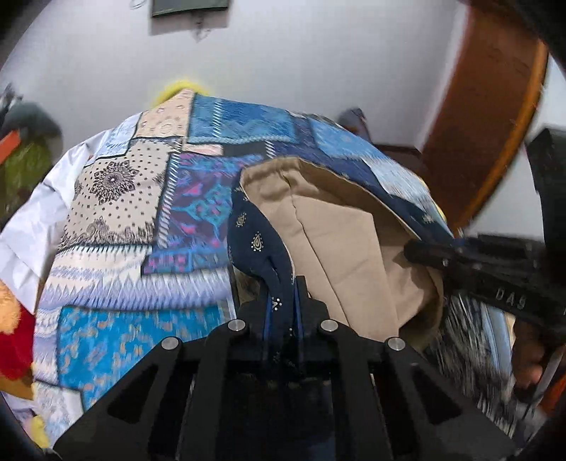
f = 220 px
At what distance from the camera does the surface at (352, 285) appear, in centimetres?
13.8 cm.
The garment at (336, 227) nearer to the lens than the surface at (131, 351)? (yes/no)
Yes.
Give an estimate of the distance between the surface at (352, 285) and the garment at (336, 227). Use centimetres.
4.4 cm.
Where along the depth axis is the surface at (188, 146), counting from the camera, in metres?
0.408 m.
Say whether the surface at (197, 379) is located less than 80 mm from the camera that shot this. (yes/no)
Yes.
